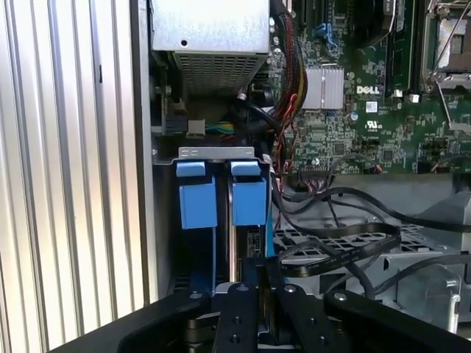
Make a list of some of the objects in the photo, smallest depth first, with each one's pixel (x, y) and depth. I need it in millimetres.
- silver heat sink: [218, 47], 153 mm
- black cable: [459, 259], 222 mm
- black cable: [299, 55], 233 mm
- black cable: [256, 110], 234 mm
- black cable: [290, 81], 239 mm
- black cable: [345, 278], 250 mm
- black cooling fan: [374, 20], 251 mm
- silver heat sink: [325, 91], 304 mm
- black cable: [296, 197], 317 mm
- black cable: [336, 163], 319 mm
- green motherboard: [381, 118], 323 mm
- black cable: [447, 159], 333 mm

